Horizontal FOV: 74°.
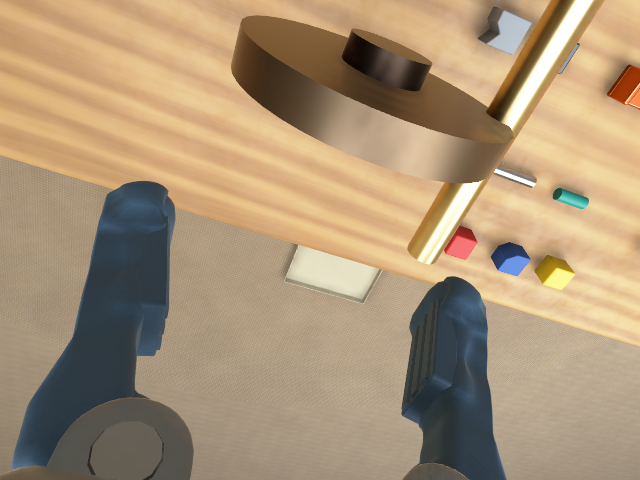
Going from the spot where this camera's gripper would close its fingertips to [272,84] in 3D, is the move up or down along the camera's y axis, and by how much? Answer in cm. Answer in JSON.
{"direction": "up", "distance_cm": 10.0}

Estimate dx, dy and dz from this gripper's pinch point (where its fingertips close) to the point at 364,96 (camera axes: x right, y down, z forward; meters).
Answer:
(0.031, -0.091, 0.129)

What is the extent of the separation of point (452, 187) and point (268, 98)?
19.1cm

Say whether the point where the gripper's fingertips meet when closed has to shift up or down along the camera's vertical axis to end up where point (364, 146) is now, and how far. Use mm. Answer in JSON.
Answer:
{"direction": "up", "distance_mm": 61}

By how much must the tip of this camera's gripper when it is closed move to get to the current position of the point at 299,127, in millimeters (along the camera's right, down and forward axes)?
(-8, -74, 133)

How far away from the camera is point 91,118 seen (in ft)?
2.048

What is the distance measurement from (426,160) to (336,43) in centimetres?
16.9

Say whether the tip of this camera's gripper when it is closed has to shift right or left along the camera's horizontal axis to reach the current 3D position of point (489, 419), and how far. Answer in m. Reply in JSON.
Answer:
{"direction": "right", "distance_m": 0.040}

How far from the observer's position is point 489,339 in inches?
78.53

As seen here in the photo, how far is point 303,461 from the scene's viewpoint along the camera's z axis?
2.620 metres

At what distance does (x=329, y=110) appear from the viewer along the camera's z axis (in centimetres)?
24.4

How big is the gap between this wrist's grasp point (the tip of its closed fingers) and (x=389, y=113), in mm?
148

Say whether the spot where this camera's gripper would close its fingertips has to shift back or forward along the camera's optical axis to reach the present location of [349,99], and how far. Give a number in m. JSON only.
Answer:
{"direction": "forward", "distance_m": 0.115}

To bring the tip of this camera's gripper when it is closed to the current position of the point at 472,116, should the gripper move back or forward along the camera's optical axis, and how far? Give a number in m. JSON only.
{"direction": "forward", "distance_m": 0.194}

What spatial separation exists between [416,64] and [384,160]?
0.093 m

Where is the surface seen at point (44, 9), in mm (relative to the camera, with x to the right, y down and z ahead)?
(-352, -294, 545)

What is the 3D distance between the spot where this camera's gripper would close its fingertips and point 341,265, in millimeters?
1640

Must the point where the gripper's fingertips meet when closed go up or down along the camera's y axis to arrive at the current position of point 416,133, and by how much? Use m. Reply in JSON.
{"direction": "up", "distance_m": 0.067}

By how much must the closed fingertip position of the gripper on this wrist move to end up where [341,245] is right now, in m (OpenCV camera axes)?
(0.042, 0.003, 0.623)

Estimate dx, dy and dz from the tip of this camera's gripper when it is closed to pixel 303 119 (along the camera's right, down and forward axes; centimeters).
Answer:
(-0.5, -7.7, 13.0)
